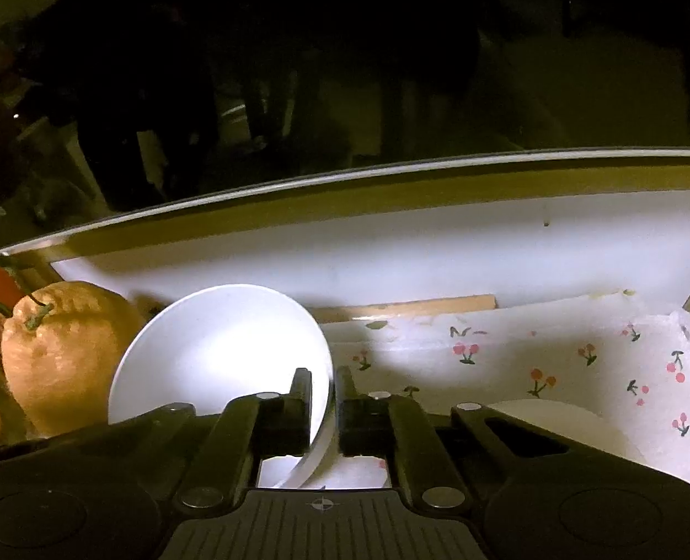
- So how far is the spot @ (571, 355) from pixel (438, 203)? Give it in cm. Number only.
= 10.7
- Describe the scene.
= A black gripper reaches toward a white bowl, with a bumpy orange fruit on the left. A white sheet with a red cherry print lies to the right, partly under another pale round object. Behind them is a pale panel with a dark area above it.
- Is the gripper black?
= Yes, the gripper is black.
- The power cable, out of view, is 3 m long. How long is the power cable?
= 3 m
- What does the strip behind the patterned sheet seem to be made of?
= The strip seems to be made of wood.
